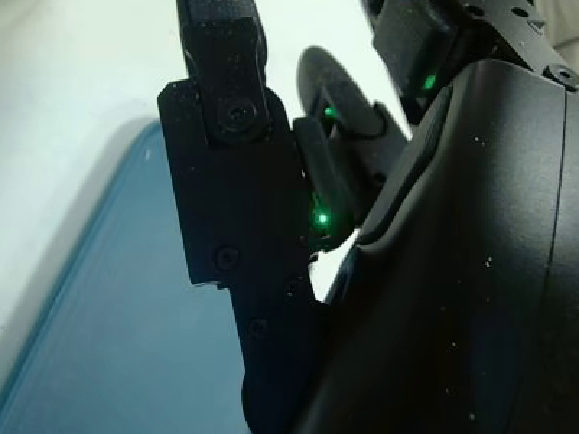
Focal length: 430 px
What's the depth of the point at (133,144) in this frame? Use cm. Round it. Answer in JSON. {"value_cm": 26}
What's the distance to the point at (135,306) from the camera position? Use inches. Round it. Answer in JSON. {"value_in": 10}
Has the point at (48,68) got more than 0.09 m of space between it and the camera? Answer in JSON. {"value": true}
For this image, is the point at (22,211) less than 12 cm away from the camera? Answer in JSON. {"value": false}
